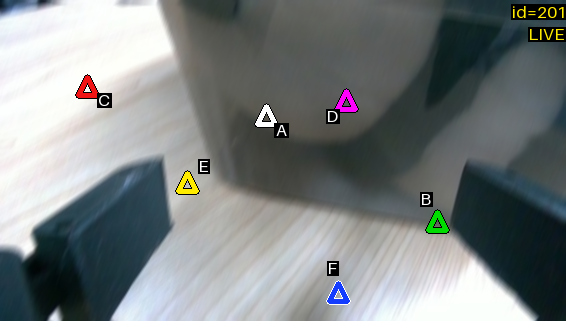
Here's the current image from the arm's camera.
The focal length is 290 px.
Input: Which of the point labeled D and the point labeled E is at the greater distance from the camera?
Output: point labeled E
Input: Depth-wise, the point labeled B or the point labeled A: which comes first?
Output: point labeled A
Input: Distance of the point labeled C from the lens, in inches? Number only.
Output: 9.1
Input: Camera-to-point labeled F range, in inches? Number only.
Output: 5.6
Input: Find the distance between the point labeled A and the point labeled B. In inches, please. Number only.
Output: 4.4
